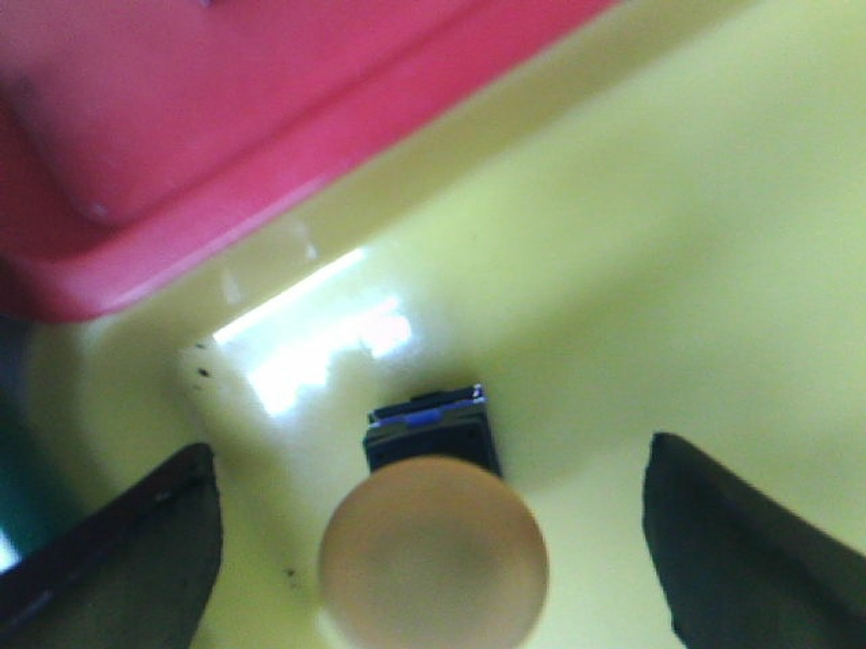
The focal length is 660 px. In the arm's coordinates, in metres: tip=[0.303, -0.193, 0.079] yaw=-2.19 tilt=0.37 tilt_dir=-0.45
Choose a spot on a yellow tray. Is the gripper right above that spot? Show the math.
Yellow tray: at (620, 242)
Where the gripper would land: (445, 491)
Gap right in the picture ≈ 0.043 m
Gap up in the picture ≈ 0.049 m
Picture right, in the arm's axes = (cos(yaw), sin(yaw)) = (cos(-2.19), sin(-2.19)) = (-0.580, -0.814)
Picture up, in the arm's axes = (-sin(yaw), cos(yaw)) = (0.814, -0.580)
Move = gap right × picture right + gap up × picture up = 0.043 × (-0.580, -0.814) + 0.049 × (0.814, -0.580) = (0.015, -0.063) m
Goal = tip + move = (0.303, -0.193) + (0.015, -0.063) = (0.318, -0.256) m
Distance to move = √(0.015² + (-0.063)²) = 0.065 m
Lined up (within 0.02 m)? 0.065 ≥ 0.02, so no
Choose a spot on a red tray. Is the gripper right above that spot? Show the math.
Red tray: at (167, 125)
Where the gripper would land: (445, 491)
Gap right in the picture ≈ -0.077 m
Gap up in the picture ≈ 0.084 m
Picture right, in the arm's axes = (cos(yaw), sin(yaw)) = (cos(-2.19), sin(-2.19)) = (-0.580, -0.814)
Picture up, in the arm's axes = (-sin(yaw), cos(yaw)) = (0.814, -0.580)
Move = gap right × picture right + gap up × picture up = -0.077 × (-0.580, -0.814) + 0.084 × (0.814, -0.580) = (0.113, 0.014) m
Goal = tip + move = (0.303, -0.193) + (0.113, 0.014) = (0.416, -0.179) m
Distance to move = √(0.113² + 0.014²) = 0.114 m
Lined up (within 0.02 m)? 0.114 ≥ 0.02, so no
